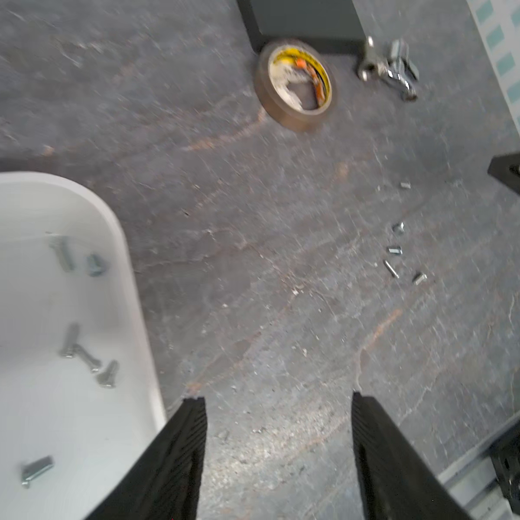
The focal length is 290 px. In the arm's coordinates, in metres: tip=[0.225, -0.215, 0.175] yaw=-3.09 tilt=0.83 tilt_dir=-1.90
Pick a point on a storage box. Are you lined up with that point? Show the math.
Storage box: at (124, 252)
Spot straight below the gripper: (199, 374)
Offset right in the image ≈ -0.060 m
Offset up in the image ≈ 0.073 m
Image right, in the arm's axes = (cos(yaw), sin(yaw)) = (cos(-3.09), sin(-3.09)) = (-0.999, -0.052)
Image up, in the arm's axes = (-sin(yaw), cos(yaw)) = (0.052, -0.999)
Move = offset right × image right + offset up × image up = -0.060 × (-0.999, -0.052) + 0.073 × (0.052, -0.999) = (0.064, -0.070) m
New position = tip + move = (0.225, -0.215) + (0.064, -0.070) = (0.289, -0.285) m
Length of the move = √(0.064² + (-0.070)²) = 0.095 m
Lined up (within 0.02 m)? 0.095 ≥ 0.02, so no
